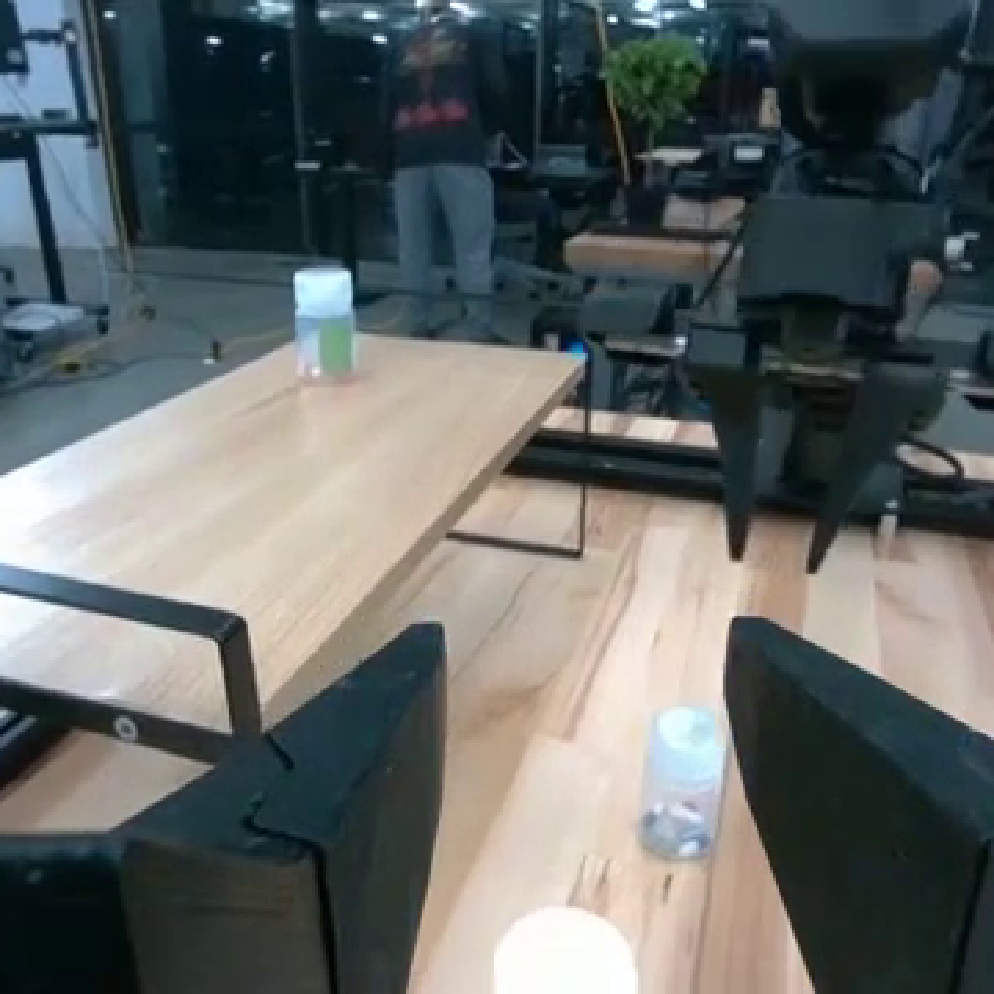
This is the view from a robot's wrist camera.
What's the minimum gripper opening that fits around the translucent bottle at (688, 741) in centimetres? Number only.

3.2

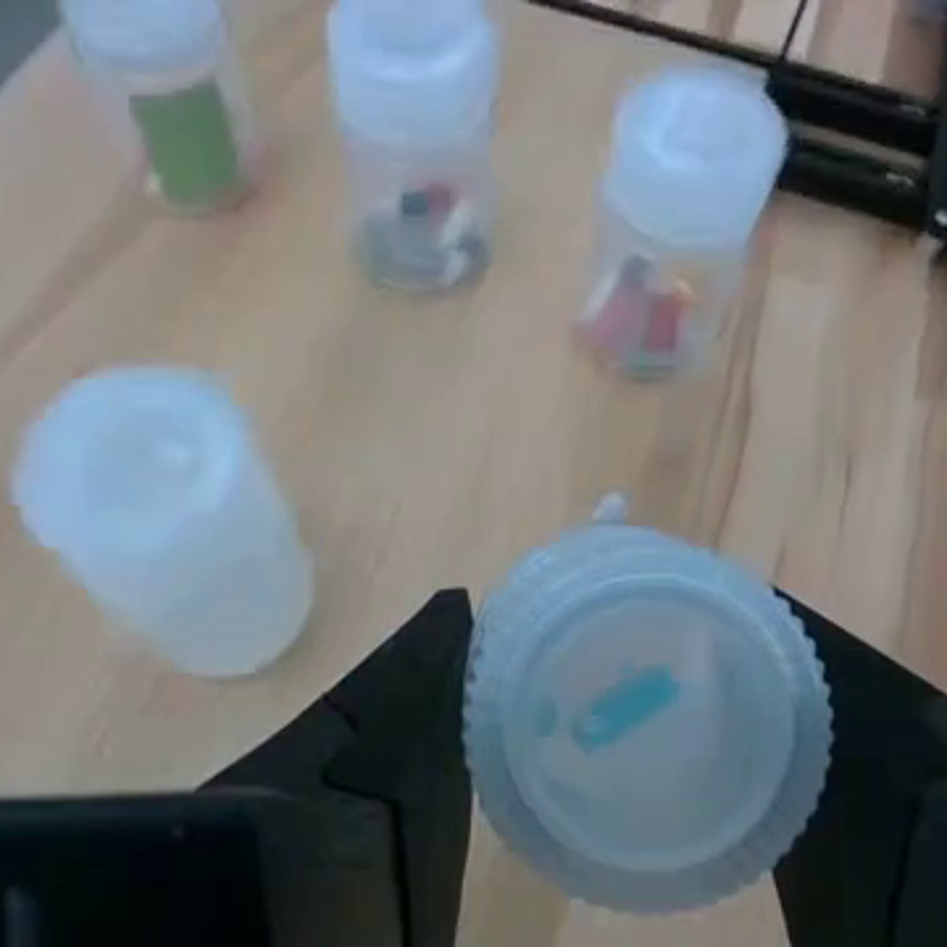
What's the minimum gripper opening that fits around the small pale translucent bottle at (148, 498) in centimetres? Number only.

3.2

